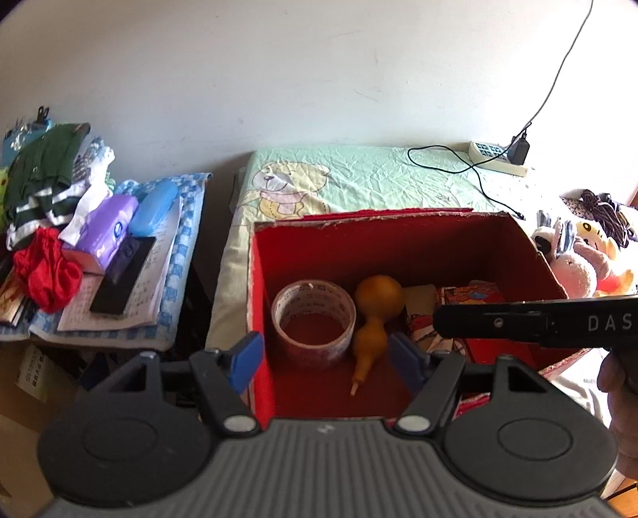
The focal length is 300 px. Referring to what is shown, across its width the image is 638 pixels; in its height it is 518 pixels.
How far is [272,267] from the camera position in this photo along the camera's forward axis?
0.29 m

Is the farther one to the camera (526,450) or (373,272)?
(373,272)

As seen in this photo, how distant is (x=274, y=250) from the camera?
0.916 ft

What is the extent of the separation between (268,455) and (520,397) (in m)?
0.07

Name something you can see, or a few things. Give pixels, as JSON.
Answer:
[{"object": "bed", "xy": [358, 179]}, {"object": "side tabletop", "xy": [180, 279]}]

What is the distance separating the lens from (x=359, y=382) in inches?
11.11

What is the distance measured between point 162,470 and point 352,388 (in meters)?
0.26

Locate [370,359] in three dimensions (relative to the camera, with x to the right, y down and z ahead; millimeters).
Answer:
(43, 96, 288)

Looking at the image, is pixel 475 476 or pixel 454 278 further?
pixel 454 278

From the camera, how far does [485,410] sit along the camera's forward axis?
0.06 metres

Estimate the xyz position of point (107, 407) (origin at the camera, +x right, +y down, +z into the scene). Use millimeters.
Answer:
(-56, 36, 54)

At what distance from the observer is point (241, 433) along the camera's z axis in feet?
0.18

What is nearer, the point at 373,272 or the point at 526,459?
the point at 526,459

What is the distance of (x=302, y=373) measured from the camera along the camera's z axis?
0.29 m

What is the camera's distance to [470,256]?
1.087ft

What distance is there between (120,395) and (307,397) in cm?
23.6

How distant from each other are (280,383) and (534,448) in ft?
0.87

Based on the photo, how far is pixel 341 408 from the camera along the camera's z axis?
0.877ft
